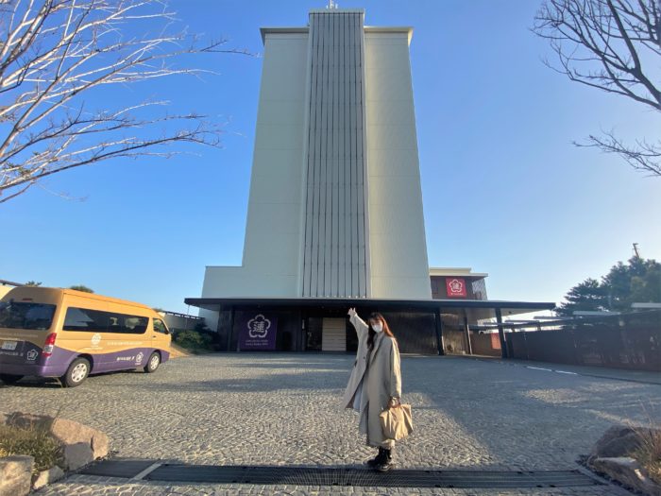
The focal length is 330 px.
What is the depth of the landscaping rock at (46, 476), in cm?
312.9
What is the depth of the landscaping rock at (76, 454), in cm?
346.9
